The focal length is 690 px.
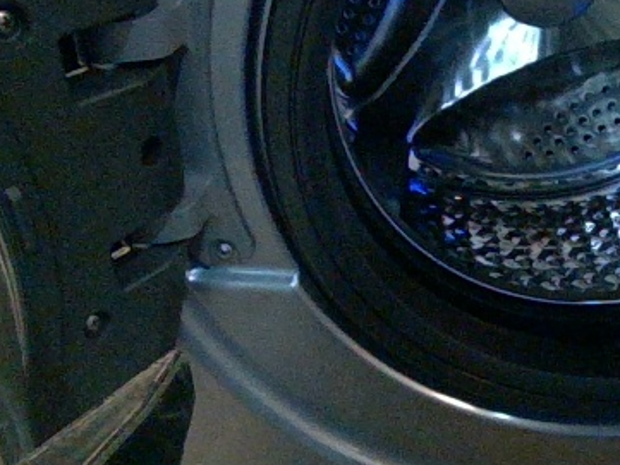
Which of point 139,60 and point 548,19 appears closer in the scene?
point 139,60

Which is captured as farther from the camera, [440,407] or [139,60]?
[440,407]

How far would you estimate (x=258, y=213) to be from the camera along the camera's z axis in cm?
34.4

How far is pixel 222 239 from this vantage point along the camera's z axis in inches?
13.96

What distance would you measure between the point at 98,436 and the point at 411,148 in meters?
0.709

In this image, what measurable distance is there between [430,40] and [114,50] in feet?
1.610

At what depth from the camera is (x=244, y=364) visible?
394 mm

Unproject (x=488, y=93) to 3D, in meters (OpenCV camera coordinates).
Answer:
(0.194, -0.151, 0.728)

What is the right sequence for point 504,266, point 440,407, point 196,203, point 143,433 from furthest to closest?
point 504,266, point 440,407, point 196,203, point 143,433

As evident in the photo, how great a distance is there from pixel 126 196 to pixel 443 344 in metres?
0.197

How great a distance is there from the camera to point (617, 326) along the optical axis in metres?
0.423

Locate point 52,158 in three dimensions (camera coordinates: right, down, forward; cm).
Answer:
(-8.8, -2.5, 24.9)

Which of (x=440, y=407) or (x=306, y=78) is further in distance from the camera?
(x=440, y=407)

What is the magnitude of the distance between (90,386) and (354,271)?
0.454ft

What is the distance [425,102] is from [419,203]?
11.0 centimetres

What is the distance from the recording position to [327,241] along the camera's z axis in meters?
0.351

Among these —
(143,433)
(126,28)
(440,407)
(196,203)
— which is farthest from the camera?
(440,407)

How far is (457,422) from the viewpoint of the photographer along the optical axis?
0.397 metres

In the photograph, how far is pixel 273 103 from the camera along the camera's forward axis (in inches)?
12.26

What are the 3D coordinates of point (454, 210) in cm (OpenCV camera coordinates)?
(15.9, -2.4, 74.0)

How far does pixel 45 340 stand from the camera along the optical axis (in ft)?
0.879

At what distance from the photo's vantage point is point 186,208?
0.328m

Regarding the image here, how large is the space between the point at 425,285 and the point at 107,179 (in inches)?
7.97
